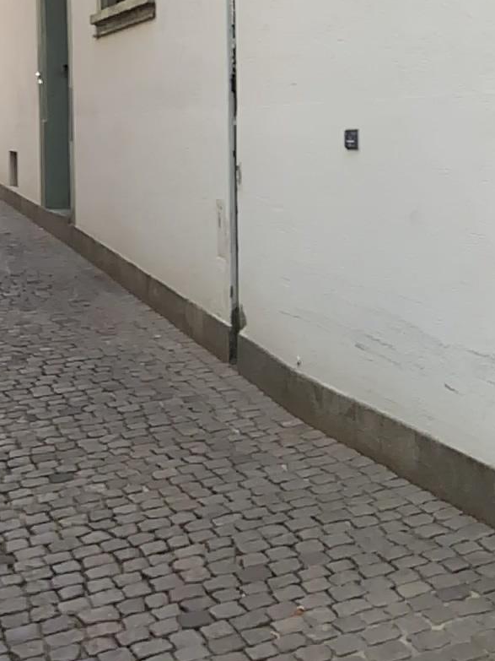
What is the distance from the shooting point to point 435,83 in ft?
14.9

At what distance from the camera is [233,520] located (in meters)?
4.62

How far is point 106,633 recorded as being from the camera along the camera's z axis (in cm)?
390

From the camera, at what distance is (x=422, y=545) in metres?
4.23
